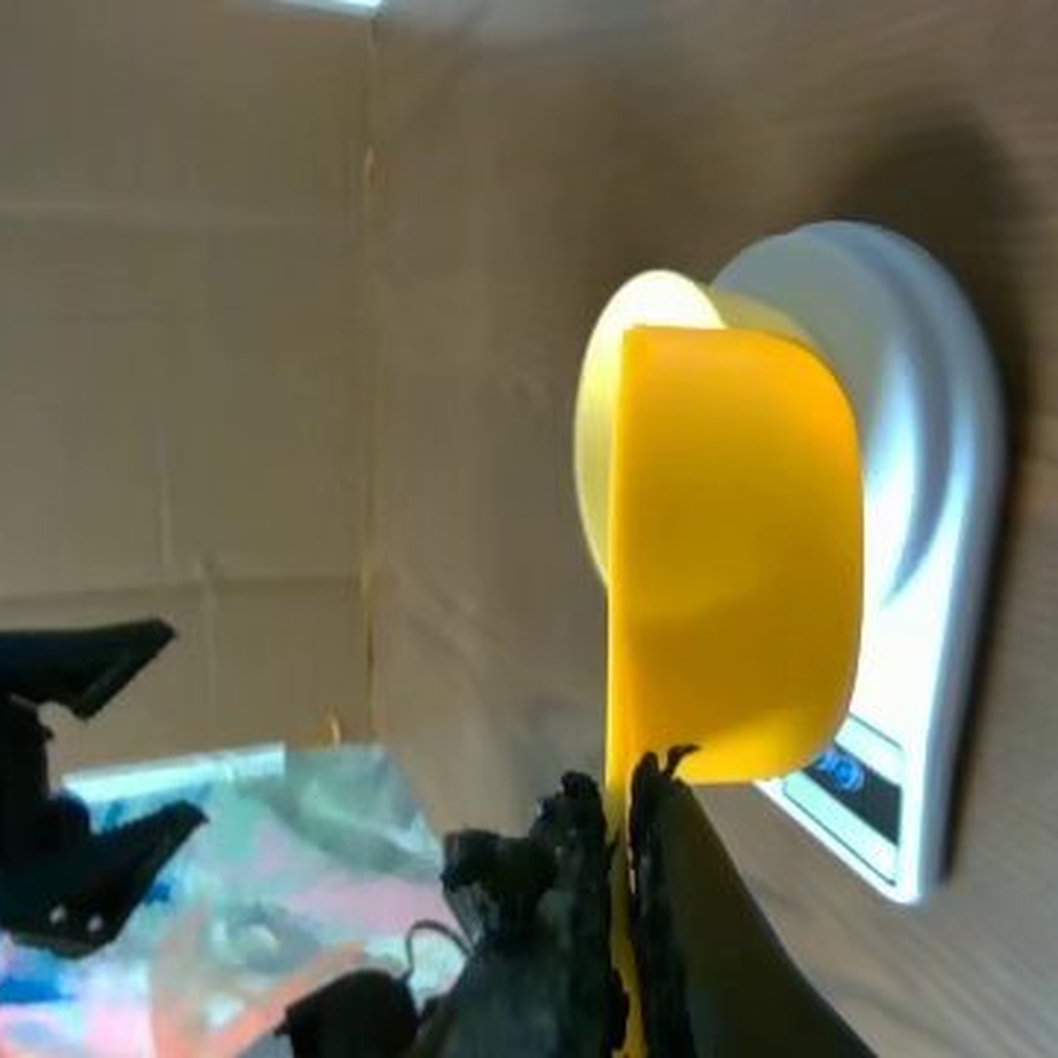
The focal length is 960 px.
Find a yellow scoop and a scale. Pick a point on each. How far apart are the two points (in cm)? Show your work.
Yellow scoop: at (721, 486), depth ≈ 11.5 cm
Scale: at (839, 274), depth ≈ 29.6 cm
Difference in the image plane ≈ 9.5 cm
Depth difference = 29.6 − 11.5 = 18.1 cm
Total distance = √(difference in the image plane² + depth difference²) = √(9.5² + 18.1²) = 20.4 cm
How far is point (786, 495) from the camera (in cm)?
11.6
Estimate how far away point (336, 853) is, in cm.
117.7
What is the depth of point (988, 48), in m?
0.29
